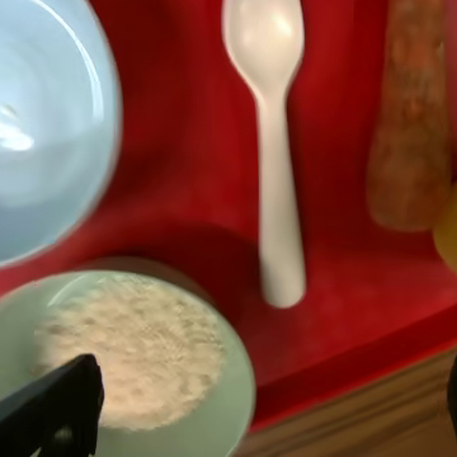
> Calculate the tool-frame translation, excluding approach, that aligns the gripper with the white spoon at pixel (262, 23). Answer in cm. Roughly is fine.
Left 1 cm and up 7 cm
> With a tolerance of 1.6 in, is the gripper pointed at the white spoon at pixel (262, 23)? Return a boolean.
False
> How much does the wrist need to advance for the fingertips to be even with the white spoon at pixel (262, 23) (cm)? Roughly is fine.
Roughly 11 cm
